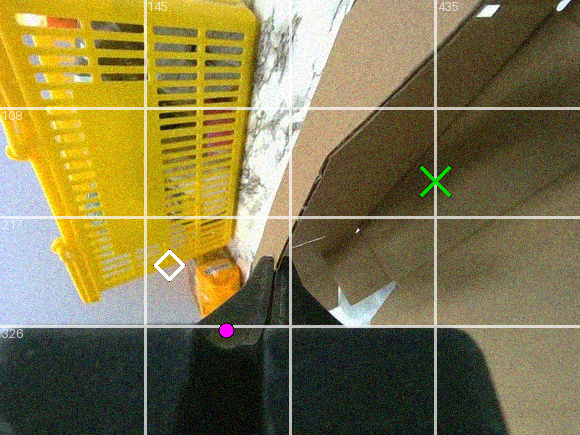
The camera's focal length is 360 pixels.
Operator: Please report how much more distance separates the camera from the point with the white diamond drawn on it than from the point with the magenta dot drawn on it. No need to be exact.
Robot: 494 millimeters
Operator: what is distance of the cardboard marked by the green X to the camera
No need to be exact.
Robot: 203 millimeters
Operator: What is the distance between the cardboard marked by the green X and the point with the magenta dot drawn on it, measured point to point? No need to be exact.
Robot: 166 millimeters
